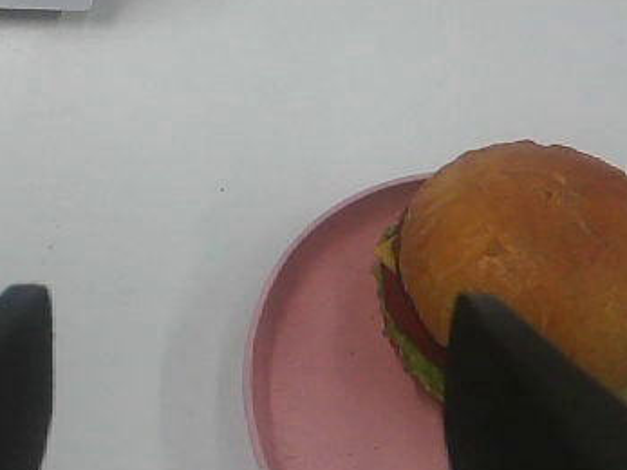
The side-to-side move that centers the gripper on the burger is 9.2 centimeters right.
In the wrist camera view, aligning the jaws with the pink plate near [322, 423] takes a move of 2.7 centimeters right and 15.7 centimeters down.
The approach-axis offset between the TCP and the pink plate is 17.6 centimeters.
